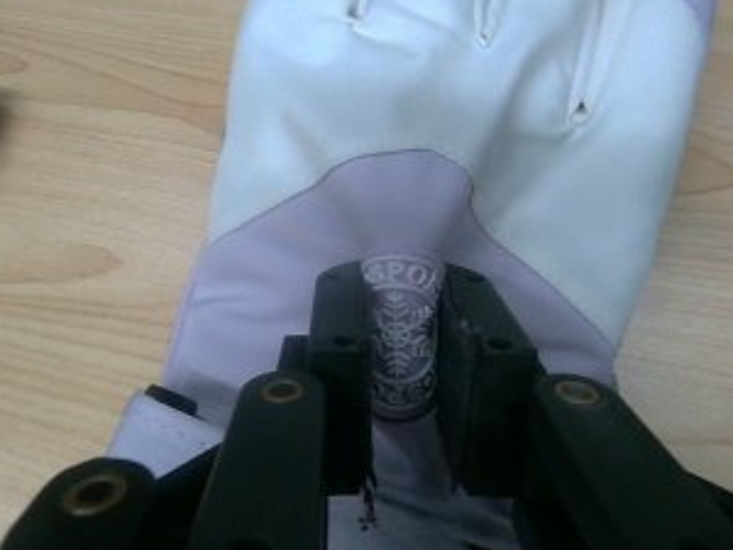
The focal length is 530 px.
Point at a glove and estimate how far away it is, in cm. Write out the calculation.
Position in the image: (453, 160)
Edge pixels: (219, 171), (634, 299)
Apparent size = √((634 - 219)² + (299 - 171)²) = 434 px
Physical size ≈ 10.3 cm
Depth = focal length · physical size / apparent size = 530 · 10.3 / 434 = 12.6 cm
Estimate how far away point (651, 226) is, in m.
0.119
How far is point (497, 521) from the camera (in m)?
0.089
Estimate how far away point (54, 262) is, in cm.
15.8
